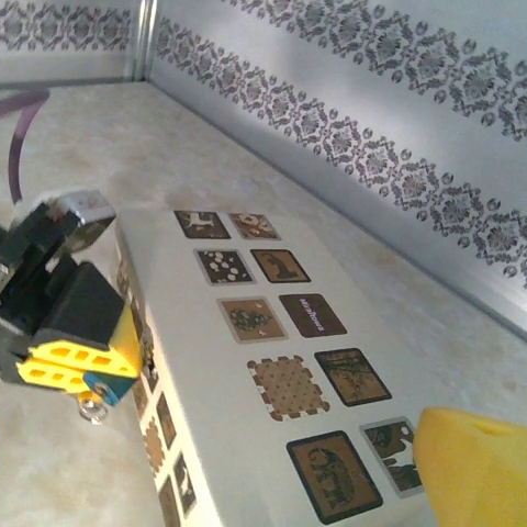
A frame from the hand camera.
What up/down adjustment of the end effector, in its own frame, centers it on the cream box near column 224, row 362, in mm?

Down 88 millimeters.

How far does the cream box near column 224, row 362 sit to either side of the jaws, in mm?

Right 13 millimeters.

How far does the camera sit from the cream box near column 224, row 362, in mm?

About 254 millimeters.

